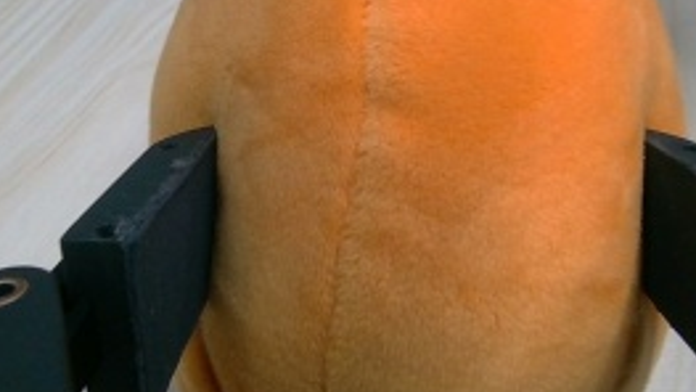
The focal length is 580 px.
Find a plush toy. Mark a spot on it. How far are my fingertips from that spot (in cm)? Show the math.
Where the fingertips would meet: at (419, 162), depth ≈ 11.4 cm
Plush toy: at (419, 64), depth ≈ 7.2 cm
Forward = object depth - fingertip depth = 7.2 - 11.4 = -4.2 cm
Right of the fingertips ≈ -0.3 cm
Down from the fingertips ≈ -1.5 cm
Total distance = √(forward² + right² + down²) = √((-4.2)² + (-0.3)² + (-1.5)²) = 4.5 cm
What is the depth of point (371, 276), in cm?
7.0
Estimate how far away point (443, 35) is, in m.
0.073
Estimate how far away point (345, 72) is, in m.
0.072
